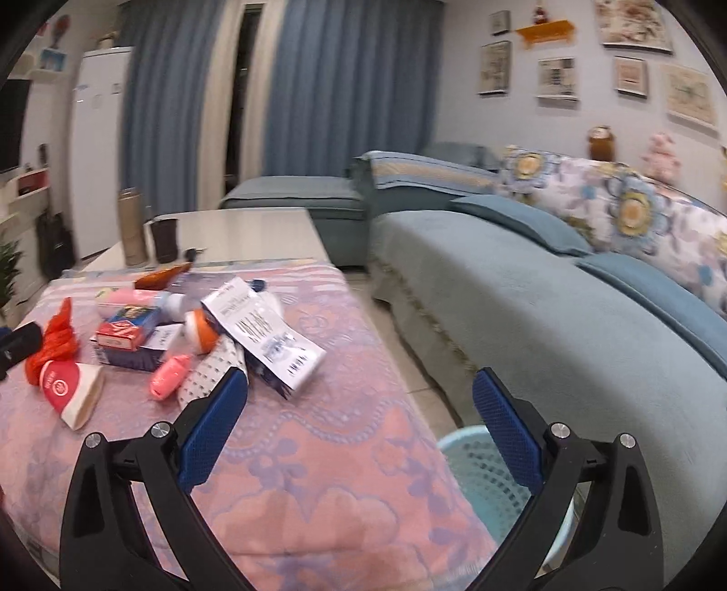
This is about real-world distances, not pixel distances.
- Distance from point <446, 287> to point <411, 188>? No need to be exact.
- 24 in
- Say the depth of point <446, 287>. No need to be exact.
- 28 in
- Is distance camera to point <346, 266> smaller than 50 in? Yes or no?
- No
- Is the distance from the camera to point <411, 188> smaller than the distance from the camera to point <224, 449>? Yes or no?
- No
